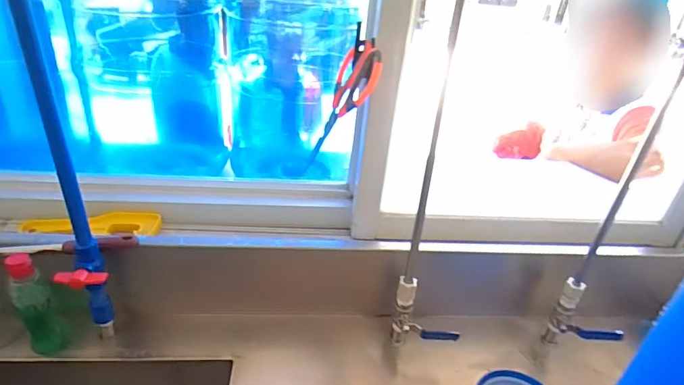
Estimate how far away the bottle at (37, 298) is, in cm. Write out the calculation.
Opposite edges: (13, 254), (56, 354)
True span parallel to the image plane ≈ 15.7 cm
Span in the image = √((56 - 13)² + (354 - 254)²) = 109 px
Focal length ≈ 440 px
Depth = focal length · true span / span in the image = 440 · 15.7 / 109 = 63.4 cm
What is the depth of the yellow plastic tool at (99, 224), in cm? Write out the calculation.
Opposite edges: (21, 222), (162, 224)
True span parallel to the image plane ≈ 22.2 cm
Span in the image = √((162 - 21)² + (224 - 222)²) = 141 px
Depth = focal length · true span / span in the image = 440 · 22.2 / 141 = 69.3 cm
